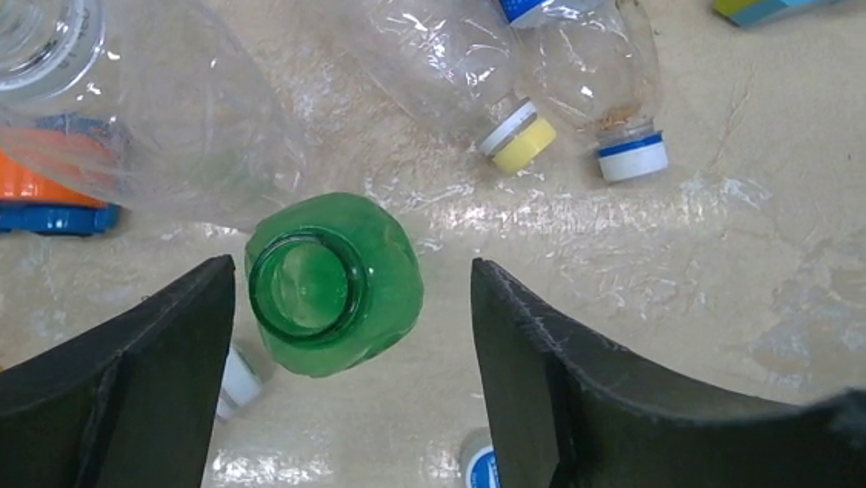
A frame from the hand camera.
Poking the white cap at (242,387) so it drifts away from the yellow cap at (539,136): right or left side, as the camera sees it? right
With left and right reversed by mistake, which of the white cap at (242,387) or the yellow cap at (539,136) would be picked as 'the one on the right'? the white cap
